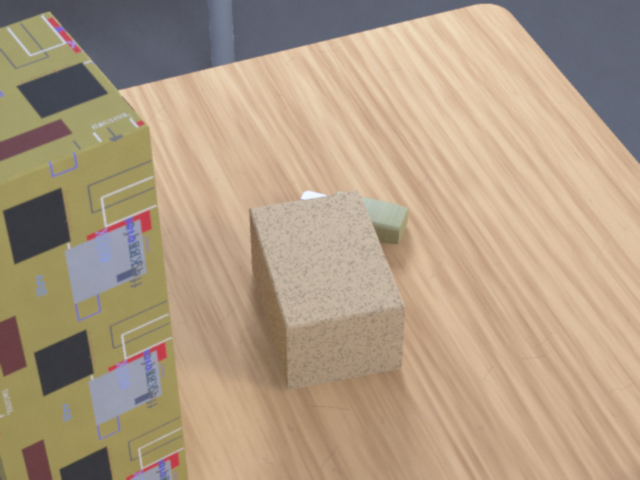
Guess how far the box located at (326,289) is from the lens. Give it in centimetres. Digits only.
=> 58.6
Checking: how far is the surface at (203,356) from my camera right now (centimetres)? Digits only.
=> 61.3
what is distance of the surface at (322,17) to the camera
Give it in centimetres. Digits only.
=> 190.3
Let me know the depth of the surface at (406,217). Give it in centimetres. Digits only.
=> 66.6
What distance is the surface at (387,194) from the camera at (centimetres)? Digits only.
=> 68.8
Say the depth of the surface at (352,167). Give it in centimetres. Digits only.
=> 70.3
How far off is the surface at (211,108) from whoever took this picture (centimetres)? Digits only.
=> 73.6
